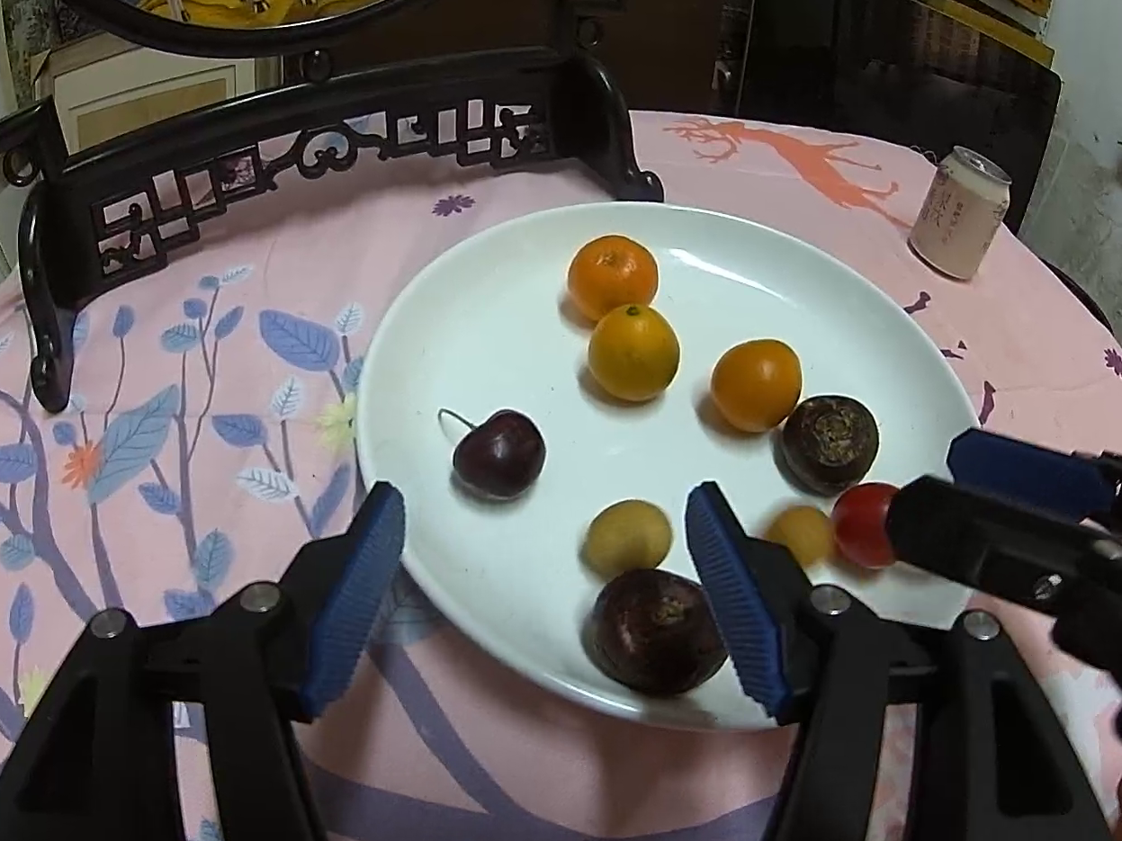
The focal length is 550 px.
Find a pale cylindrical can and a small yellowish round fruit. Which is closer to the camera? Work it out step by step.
Pale cylindrical can: pixel (964, 205), depth: about 30.2 cm
Small yellowish round fruit: pixel (630, 533), depth: about 15.6 cm
Depths: 15.6 < 30.2
Closer: small yellowish round fruit
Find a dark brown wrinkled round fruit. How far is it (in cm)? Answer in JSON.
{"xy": [830, 436], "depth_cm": 18.6}
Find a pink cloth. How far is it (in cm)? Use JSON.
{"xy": [485, 809], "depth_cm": 11.5}
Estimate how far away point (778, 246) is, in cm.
27.9
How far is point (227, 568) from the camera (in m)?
0.160
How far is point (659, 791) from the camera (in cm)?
12.1
